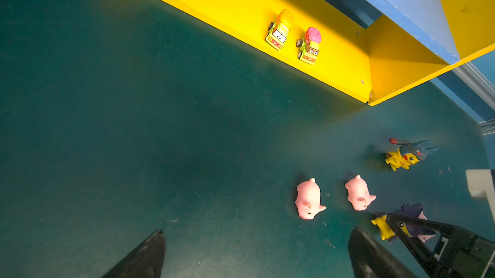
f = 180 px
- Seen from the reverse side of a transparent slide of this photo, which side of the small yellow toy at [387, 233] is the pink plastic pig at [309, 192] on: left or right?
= right
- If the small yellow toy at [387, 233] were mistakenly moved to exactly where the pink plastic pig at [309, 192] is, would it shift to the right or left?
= left
